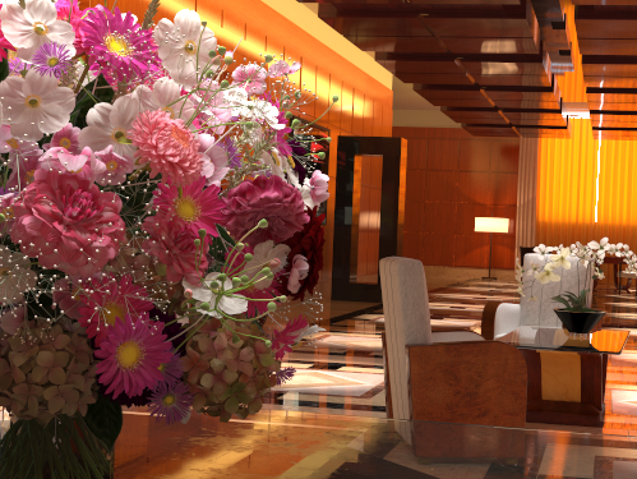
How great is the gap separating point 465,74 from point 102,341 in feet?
48.3

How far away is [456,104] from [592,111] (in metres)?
2.52

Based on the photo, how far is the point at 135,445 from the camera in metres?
1.77

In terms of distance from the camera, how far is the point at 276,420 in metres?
2.02

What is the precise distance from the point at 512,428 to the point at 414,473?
45 cm

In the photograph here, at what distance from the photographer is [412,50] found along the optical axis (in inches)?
538

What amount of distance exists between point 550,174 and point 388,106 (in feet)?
23.8

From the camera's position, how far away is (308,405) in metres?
6.95

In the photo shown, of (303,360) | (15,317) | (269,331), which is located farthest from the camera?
(269,331)

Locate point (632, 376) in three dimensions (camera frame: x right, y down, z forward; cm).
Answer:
(254, 111, 897)

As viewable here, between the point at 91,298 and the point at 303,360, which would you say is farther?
the point at 303,360

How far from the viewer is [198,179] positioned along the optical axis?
1203mm

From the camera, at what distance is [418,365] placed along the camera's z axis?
202 inches

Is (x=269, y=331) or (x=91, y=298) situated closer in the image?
(x=91, y=298)

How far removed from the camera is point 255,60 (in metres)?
13.3

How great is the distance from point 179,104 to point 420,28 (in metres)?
11.2

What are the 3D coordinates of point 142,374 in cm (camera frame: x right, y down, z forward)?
(-18, 14, 118)

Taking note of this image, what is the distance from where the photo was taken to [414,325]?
521 centimetres

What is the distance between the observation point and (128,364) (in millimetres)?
1171

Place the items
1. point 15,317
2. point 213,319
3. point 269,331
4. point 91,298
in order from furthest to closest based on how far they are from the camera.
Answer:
1. point 269,331
2. point 213,319
3. point 91,298
4. point 15,317

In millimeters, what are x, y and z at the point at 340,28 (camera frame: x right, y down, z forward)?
(244, -2310, 12466)

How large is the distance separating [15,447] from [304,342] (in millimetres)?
9397

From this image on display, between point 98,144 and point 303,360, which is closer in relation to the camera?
point 98,144
